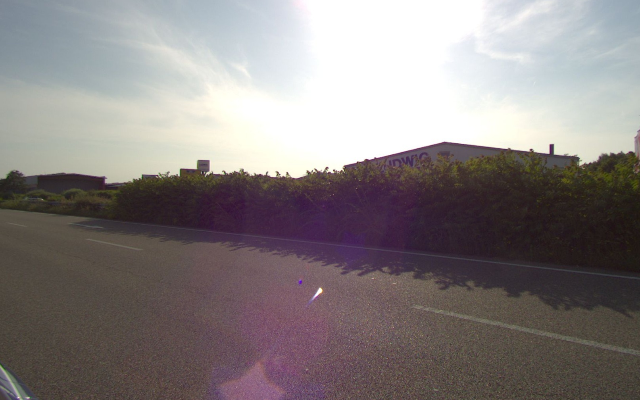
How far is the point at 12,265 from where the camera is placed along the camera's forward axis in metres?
8.50

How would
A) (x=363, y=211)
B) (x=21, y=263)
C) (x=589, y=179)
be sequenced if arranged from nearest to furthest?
(x=589, y=179), (x=21, y=263), (x=363, y=211)

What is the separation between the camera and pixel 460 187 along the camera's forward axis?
9825 mm

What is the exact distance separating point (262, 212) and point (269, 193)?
74 cm

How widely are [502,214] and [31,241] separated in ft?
46.4

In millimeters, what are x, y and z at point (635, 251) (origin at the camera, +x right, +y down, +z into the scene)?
(5917, 944, 7414)

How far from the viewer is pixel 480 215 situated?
935cm

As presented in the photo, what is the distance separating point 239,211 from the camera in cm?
1507

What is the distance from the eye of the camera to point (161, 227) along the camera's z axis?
56.2 feet

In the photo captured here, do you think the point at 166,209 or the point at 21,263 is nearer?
the point at 21,263

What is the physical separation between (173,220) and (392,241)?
1096 cm

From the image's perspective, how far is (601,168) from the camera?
810cm

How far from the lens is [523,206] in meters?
8.57

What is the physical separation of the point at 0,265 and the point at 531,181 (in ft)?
37.7

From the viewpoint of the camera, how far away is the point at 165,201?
63.7 feet

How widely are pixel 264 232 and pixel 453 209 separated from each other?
261 inches

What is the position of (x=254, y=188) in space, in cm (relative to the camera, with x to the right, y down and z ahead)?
(-252, -44, 1523)

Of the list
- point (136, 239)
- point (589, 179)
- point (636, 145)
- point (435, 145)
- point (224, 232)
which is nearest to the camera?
point (589, 179)

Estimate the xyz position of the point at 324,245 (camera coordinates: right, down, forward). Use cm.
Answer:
(12, 118, 1052)

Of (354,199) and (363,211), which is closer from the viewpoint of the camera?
(363,211)

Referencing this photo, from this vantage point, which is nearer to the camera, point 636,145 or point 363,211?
point 363,211

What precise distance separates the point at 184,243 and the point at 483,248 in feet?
26.6

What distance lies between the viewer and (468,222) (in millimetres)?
9199
